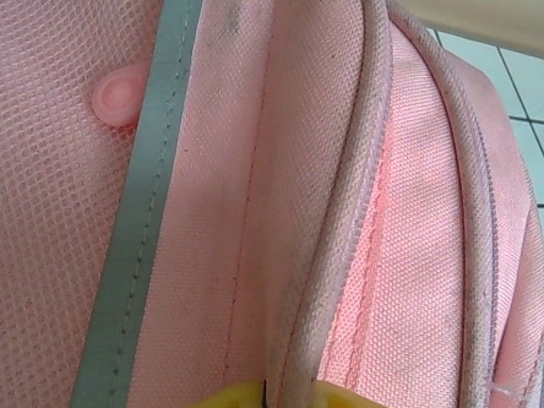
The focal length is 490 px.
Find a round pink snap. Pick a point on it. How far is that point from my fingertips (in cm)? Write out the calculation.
Where the fingertips would meet: pixel (276, 407), depth ≈ 9.4 cm
Round pink snap: pixel (114, 93), depth ≈ 11.8 cm
Ahead = object depth - fingertip depth = 11.8 - 9.4 = 2.4 cm
Right of the fingertips ≈ -3.9 cm
Down from the fingertips ≈ -6.8 cm
Distance = √(ahead² + right² + down²) = √(2.4² + (-3.9)² + (-6.8)²) = 8.2 cm
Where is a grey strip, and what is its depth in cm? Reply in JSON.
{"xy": [143, 240], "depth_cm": 11.0}
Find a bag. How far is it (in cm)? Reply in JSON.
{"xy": [3, 240], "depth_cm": 11.0}
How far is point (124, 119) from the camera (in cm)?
11.6
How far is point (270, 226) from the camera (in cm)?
9.7
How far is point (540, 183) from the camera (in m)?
0.476
